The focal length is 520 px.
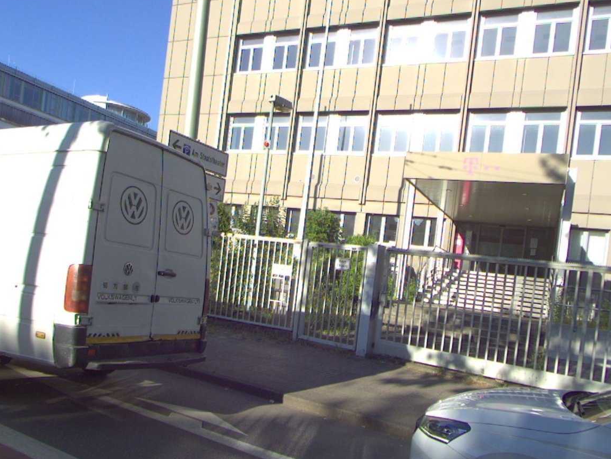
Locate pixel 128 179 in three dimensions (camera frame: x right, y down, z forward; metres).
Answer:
(-1.65, -0.45, 4.89)

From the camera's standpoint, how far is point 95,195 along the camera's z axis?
4.52 metres

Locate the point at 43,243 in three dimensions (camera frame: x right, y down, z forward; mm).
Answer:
(-2304, 115, 4539)

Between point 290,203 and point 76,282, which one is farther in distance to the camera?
point 290,203

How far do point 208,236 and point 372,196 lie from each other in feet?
74.2

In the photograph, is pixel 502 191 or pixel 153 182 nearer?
pixel 153 182

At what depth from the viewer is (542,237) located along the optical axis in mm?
24842

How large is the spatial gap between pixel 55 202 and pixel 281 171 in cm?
2617

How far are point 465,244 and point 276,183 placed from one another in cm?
1110

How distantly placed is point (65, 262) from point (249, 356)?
461 cm

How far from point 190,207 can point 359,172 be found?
2349 cm

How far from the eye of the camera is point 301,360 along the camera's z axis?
868 cm

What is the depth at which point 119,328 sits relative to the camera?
15.4ft

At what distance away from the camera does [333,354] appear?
9.51m

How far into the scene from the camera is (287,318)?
35.1ft

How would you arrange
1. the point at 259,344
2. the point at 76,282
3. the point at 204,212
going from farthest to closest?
1. the point at 259,344
2. the point at 204,212
3. the point at 76,282

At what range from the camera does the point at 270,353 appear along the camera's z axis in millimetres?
9024

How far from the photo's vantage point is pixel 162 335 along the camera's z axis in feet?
17.1

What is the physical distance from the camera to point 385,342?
11483 millimetres

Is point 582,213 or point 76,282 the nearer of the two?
point 76,282

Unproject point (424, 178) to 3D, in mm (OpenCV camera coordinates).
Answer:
(3751, -1531, 16952)

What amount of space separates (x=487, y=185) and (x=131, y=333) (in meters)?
14.2

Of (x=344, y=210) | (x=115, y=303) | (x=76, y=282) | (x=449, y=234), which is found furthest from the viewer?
(x=344, y=210)
